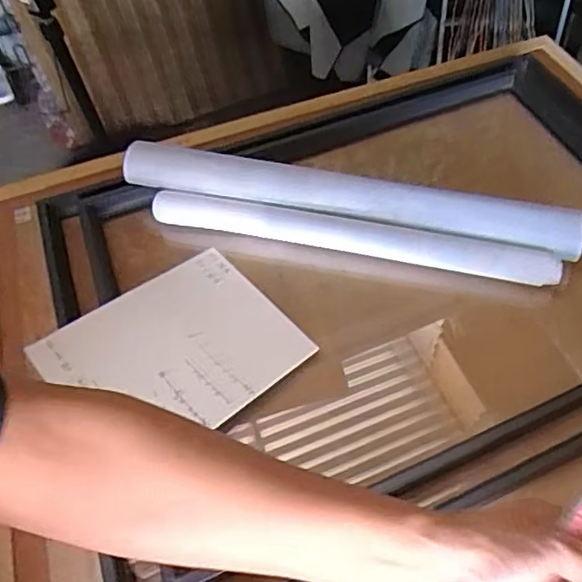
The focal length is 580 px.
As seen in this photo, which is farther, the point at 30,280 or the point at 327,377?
the point at 327,377

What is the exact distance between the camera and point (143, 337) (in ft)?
2.201

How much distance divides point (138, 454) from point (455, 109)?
0.735 m

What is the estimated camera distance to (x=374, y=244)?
2.369 ft

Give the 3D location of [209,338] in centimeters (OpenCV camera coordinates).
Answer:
(-8.7, 5.2, 67.4)

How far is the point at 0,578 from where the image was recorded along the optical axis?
569 millimetres

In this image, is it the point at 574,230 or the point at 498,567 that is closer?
the point at 498,567

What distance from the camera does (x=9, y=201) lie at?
86.2 cm

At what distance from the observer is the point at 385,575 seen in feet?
1.188

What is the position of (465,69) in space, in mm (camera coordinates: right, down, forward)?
(296, -373, 937)

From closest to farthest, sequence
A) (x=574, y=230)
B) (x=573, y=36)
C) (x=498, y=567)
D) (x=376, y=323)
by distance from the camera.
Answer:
1. (x=498, y=567)
2. (x=574, y=230)
3. (x=573, y=36)
4. (x=376, y=323)

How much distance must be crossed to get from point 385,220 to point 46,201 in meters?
0.465

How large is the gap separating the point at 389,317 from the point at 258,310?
6.096 ft

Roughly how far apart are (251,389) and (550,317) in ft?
6.437

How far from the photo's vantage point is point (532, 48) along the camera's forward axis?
0.961 meters

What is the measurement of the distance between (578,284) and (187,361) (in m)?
1.822

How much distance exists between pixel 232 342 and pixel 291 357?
68mm

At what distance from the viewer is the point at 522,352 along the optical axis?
8.053 ft

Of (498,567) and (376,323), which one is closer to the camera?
(498,567)

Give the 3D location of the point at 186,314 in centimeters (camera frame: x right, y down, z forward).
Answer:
(-11.6, 2.5, 69.3)

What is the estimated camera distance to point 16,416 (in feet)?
1.057

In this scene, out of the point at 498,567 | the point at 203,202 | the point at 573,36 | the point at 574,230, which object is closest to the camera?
the point at 498,567

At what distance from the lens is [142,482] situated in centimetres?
34.6
